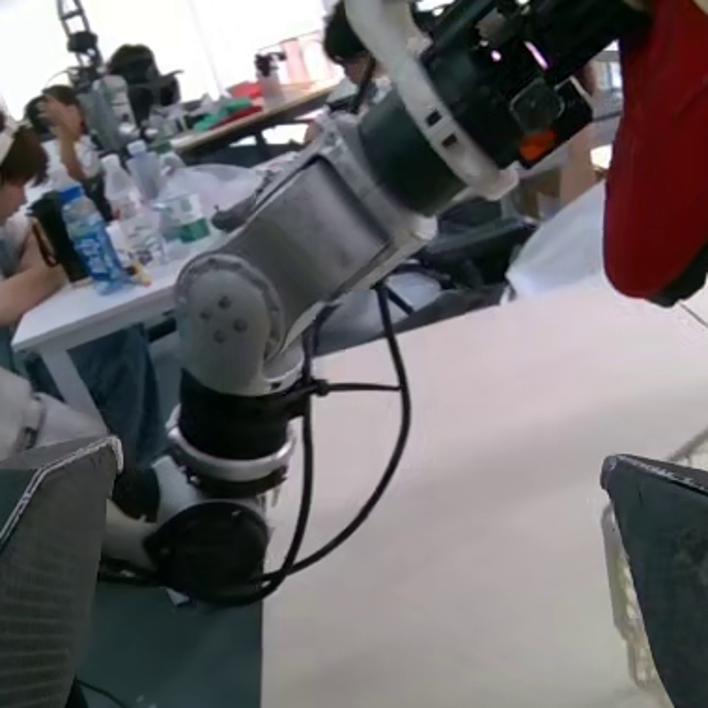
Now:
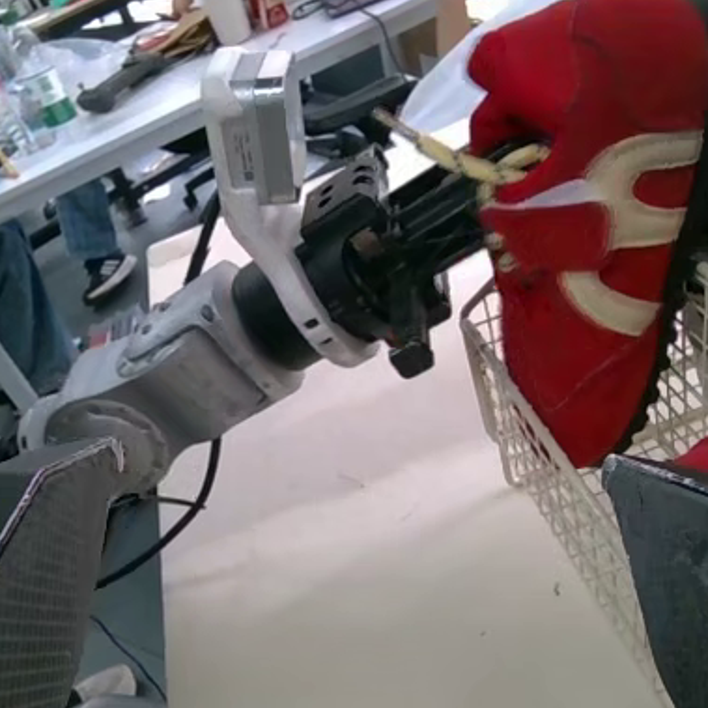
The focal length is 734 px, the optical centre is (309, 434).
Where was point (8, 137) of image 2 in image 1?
[145, 248]
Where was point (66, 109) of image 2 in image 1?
[201, 227]
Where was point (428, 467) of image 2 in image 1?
[547, 646]
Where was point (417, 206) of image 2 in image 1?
moved
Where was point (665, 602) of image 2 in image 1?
on the gripper
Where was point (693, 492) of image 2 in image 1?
on the gripper
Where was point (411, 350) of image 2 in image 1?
moved
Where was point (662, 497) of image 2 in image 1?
on the gripper
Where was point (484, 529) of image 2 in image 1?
out of view
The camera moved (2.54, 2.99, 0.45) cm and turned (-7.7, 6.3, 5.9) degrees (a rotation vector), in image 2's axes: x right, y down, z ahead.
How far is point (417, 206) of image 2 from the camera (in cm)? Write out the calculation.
Match in image 1: it moved, so can't triangulate
Estimated depth: about 25.4 cm
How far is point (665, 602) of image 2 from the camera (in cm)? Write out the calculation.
Match in image 1: it moves with the camera, so can't triangulate
Estimated depth: about 8.7 cm
